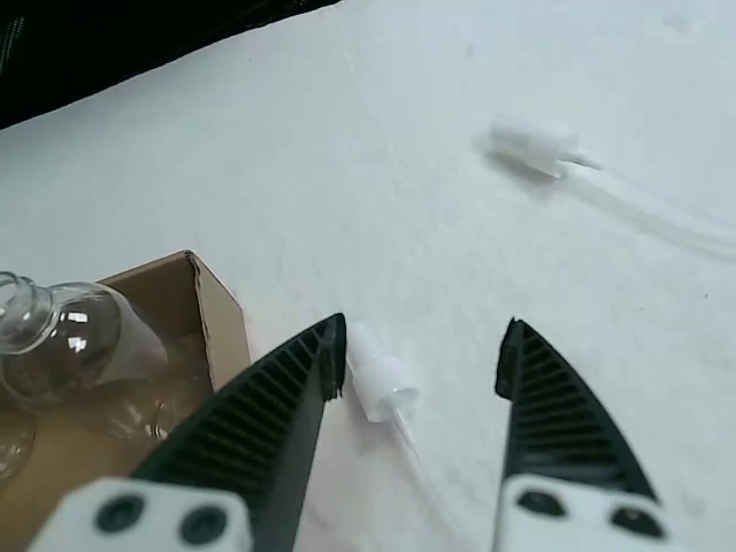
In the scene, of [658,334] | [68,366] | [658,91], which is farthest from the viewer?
[658,91]

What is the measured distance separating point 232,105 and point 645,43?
283mm

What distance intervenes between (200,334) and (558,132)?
217mm

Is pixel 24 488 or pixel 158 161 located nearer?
pixel 24 488

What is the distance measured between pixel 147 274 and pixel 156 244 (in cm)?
10.4

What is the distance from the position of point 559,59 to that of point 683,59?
0.237 feet

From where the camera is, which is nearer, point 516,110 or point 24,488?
point 24,488

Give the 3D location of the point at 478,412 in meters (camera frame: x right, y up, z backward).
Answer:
(0.043, -0.057, -0.217)

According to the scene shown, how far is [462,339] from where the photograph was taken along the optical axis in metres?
0.238

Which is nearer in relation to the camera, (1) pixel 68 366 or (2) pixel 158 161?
(1) pixel 68 366

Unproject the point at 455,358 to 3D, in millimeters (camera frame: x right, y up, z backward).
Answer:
(36, -37, -233)

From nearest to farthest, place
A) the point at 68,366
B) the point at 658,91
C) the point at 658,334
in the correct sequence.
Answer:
the point at 68,366, the point at 658,334, the point at 658,91

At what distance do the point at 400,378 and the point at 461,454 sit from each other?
0.038 metres

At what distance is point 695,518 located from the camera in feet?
0.597

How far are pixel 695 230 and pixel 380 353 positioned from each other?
6.36 inches

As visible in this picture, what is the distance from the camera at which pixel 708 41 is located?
0.322 m

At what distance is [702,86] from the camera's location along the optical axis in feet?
0.986

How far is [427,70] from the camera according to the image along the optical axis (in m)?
0.360

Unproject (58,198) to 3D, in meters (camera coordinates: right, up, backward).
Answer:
(-0.221, 0.054, -0.361)

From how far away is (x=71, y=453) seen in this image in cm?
24.8

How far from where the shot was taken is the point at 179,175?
348 millimetres

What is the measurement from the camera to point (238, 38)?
17.05 inches

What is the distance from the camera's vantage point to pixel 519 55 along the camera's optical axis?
349 millimetres
